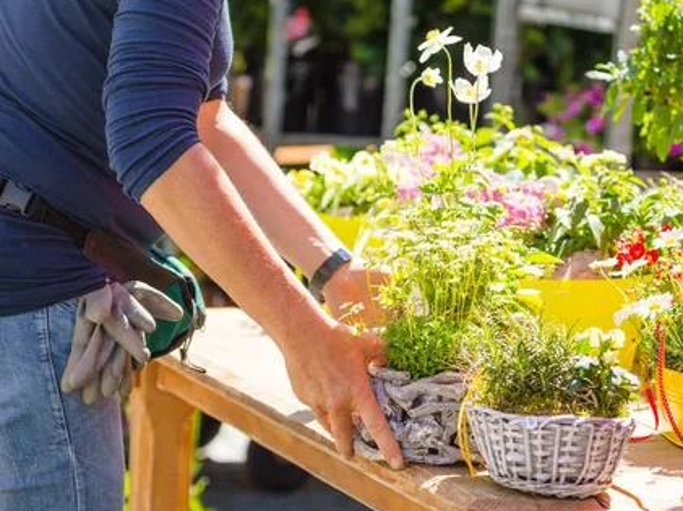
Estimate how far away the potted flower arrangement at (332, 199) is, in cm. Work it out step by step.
Edges: (289, 170), (355, 248)
Physical size ≈ 17.6 cm
Size in the image = √((355 - 289)² + (248 - 170)²) = 102 px
Focal length ≈ 2340 px
Depth = focal length · physical size / size in the image = 2340 · 17.6 / 102 = 403.8 cm
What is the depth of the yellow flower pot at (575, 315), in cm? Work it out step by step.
Edges: (522, 287), (635, 355)
Physical size ≈ 19.0 cm
Size in the image = √((635 - 522)² + (355 - 287)²) = 132 px
Depth = focal length · physical size / size in the image = 2340 · 19.0 / 132 = 336.8 cm
